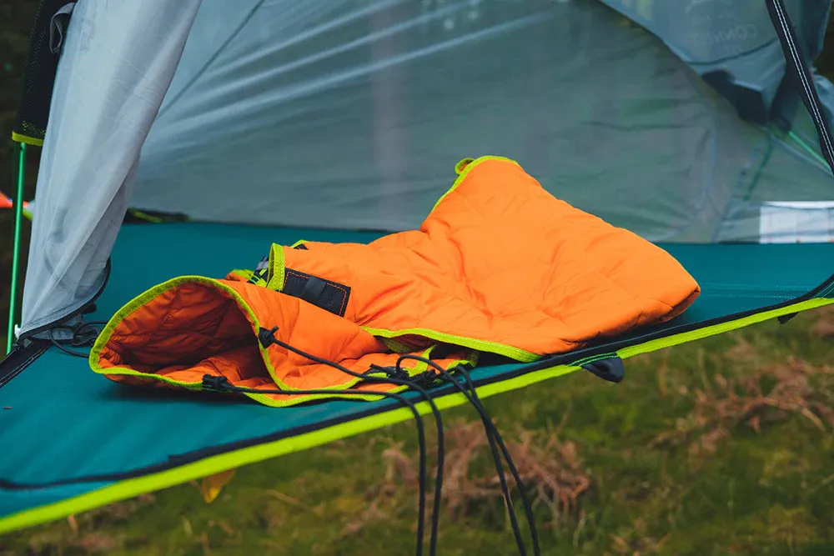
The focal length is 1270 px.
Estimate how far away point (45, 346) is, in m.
1.471
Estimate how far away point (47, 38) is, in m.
1.508
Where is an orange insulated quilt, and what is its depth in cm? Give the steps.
Position in the image: (403, 298)
Edges: (90, 357), (665, 252)
Size in pixels = √((665 - 90)² + (357 - 252)²) = 585 px
Actual size ≈ 67.4 cm
Depth = focal length × actual size / size in pixels = 1270 × 67.4 / 585 = 146.3 cm
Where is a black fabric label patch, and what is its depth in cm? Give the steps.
Position in the image: (317, 291)
Edges: (283, 278), (347, 303)
Size in pixels = √((347 - 283)² + (303 - 278)²) = 69 px
Actual size ≈ 7.7 cm
Depth = focal length × actual size / size in pixels = 1270 × 7.7 / 69 = 141.7 cm
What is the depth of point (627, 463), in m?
1.835
